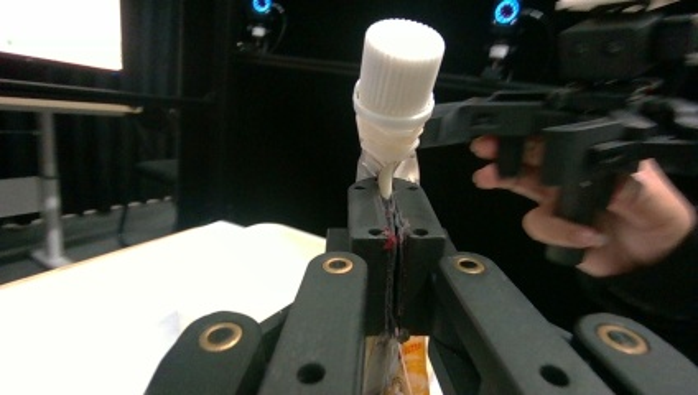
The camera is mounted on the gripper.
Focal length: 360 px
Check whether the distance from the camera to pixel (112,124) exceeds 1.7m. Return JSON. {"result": true}
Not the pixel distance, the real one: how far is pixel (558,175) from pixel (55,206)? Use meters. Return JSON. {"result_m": 1.90}
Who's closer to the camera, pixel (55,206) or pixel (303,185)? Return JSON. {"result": "pixel (303,185)"}
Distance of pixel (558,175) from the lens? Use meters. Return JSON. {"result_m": 0.14}
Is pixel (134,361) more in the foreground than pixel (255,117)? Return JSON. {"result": true}
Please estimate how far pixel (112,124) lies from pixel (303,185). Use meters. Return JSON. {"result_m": 1.57}
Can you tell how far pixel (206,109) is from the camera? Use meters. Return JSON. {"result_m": 1.43}
